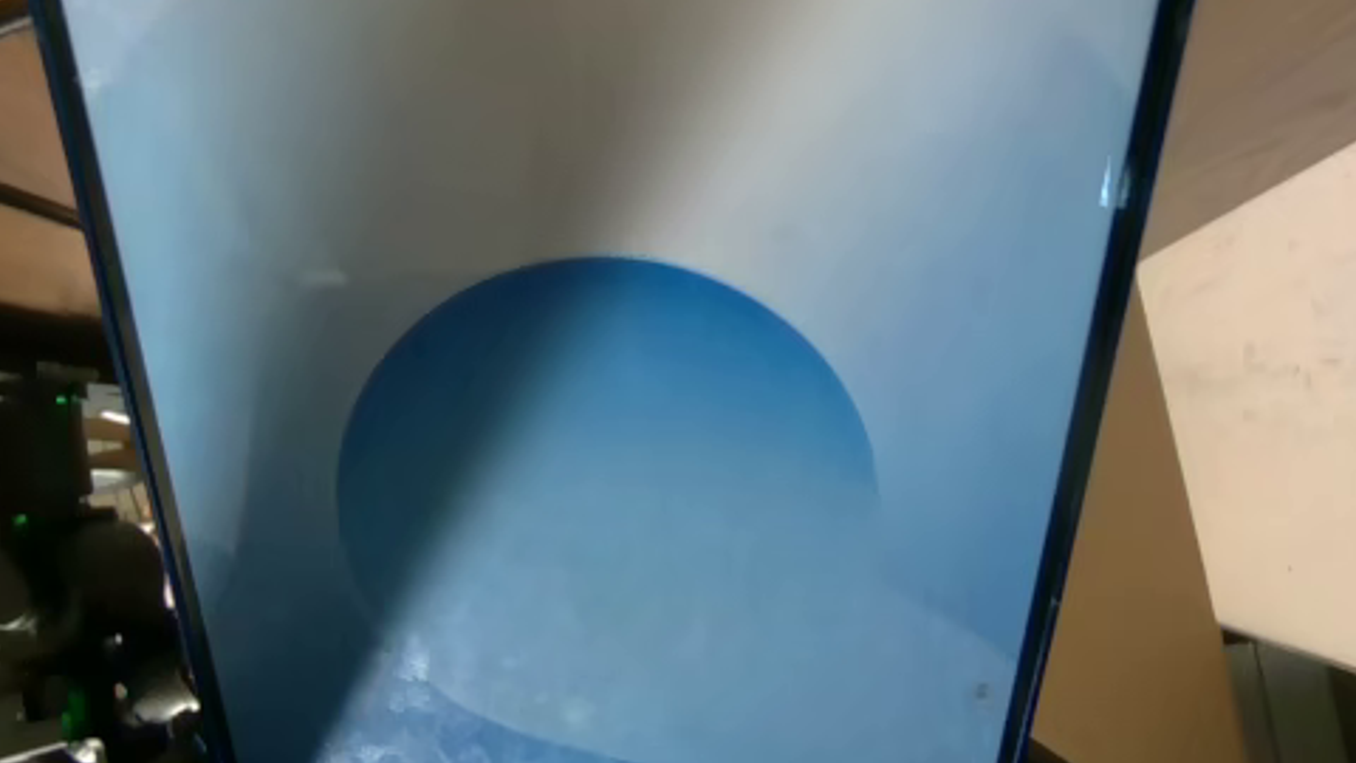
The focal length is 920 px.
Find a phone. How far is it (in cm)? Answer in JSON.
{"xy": [614, 250], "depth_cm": 6.8}
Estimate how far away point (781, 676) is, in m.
0.081
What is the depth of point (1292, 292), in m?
0.669
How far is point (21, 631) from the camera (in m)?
0.422
